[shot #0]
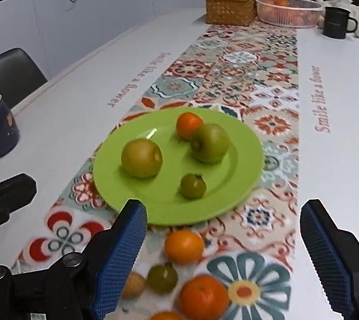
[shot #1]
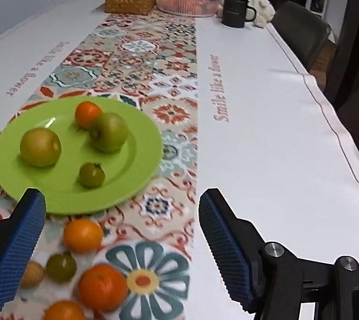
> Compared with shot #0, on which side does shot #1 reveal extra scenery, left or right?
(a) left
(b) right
b
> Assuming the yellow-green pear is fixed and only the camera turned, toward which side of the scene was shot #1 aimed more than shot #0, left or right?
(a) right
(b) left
a
